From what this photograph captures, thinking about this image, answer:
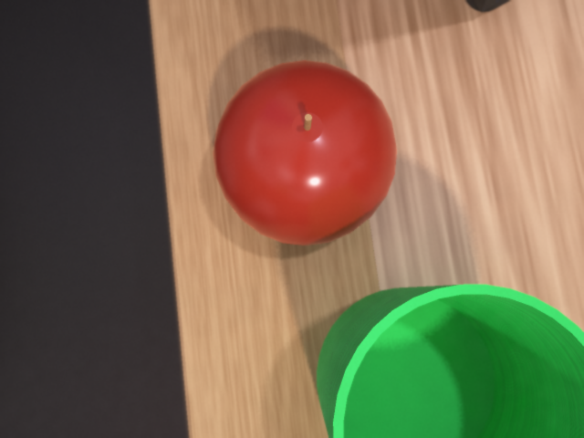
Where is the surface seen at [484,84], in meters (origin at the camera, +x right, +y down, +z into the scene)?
(0.102, -0.072, 0.262)

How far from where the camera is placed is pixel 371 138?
18.8 centimetres

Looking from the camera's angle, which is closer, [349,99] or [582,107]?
[349,99]

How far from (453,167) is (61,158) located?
0.886 metres

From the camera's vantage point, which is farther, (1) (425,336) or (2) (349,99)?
(1) (425,336)

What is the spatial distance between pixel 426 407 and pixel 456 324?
42 millimetres

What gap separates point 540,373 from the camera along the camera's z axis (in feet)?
0.621

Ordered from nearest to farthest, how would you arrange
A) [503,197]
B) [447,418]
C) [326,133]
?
[326,133], [447,418], [503,197]

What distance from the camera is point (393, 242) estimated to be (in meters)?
0.250

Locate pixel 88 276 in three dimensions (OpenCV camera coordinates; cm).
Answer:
(-38.1, 10.7, 92.3)

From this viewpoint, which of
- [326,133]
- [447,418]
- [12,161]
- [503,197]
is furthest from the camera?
[12,161]

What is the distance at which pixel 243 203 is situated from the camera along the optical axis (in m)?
0.197

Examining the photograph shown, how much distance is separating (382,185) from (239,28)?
5.15 inches

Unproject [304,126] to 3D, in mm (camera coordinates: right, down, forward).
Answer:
(5, -34, 180)

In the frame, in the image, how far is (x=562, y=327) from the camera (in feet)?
0.494

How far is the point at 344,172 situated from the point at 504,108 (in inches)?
5.00

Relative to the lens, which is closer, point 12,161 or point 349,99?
point 349,99

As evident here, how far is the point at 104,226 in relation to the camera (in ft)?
3.074

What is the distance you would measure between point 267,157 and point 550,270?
161 mm

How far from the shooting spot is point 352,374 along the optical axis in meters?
0.147

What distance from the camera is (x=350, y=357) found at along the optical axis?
0.494 feet

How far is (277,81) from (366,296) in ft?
0.377

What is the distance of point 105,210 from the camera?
94.2 centimetres
